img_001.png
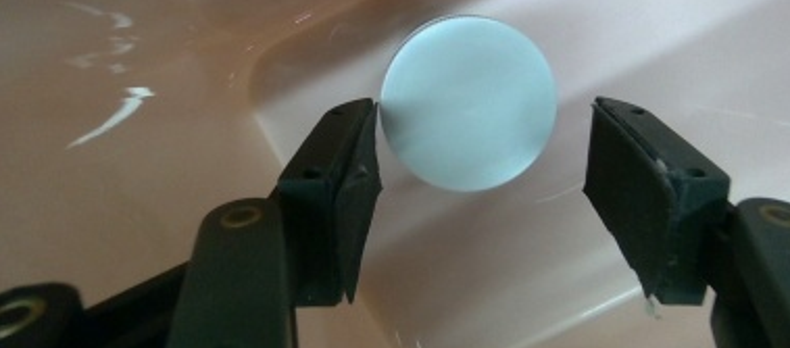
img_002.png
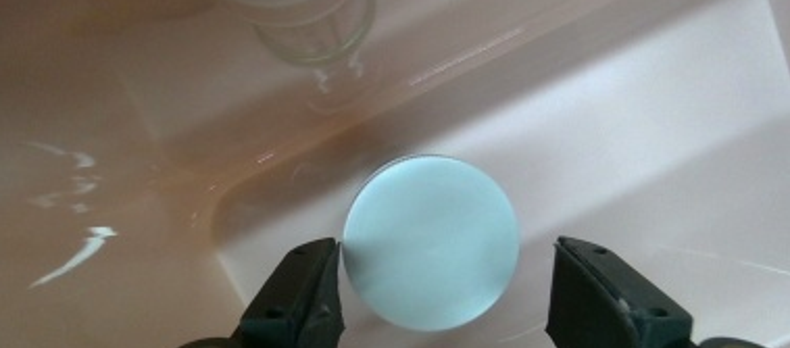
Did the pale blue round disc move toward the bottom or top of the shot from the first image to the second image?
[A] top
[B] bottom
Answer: B
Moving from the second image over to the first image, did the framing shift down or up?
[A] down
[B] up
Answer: A
